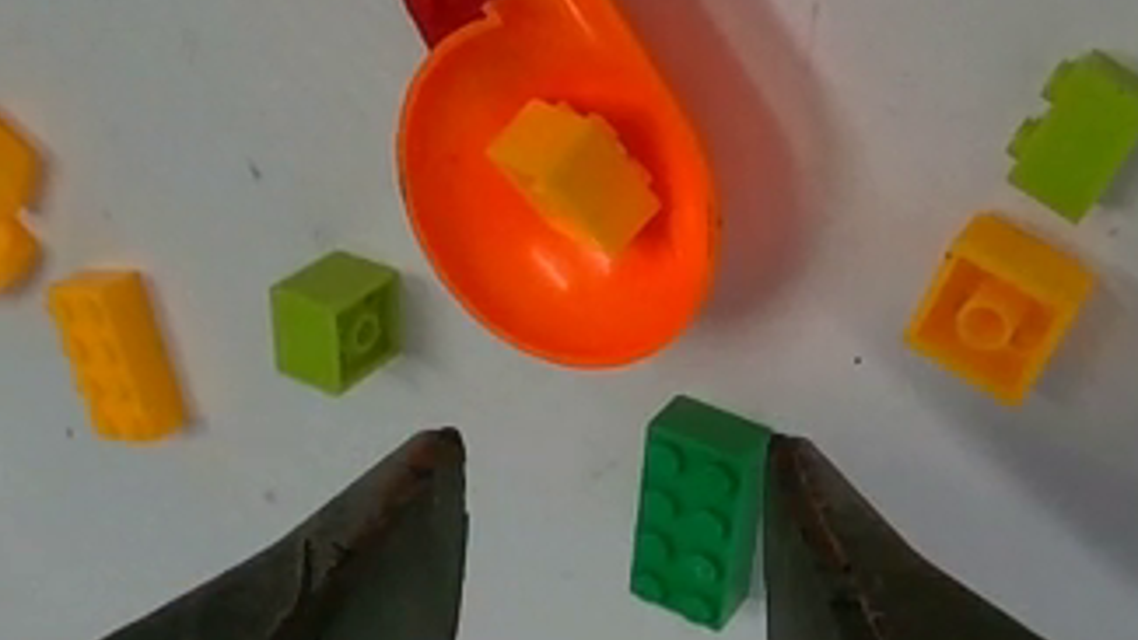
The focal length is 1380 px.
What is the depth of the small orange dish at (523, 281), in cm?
17.3
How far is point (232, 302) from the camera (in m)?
0.243
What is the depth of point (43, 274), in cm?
26.8
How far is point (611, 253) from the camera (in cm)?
17.5
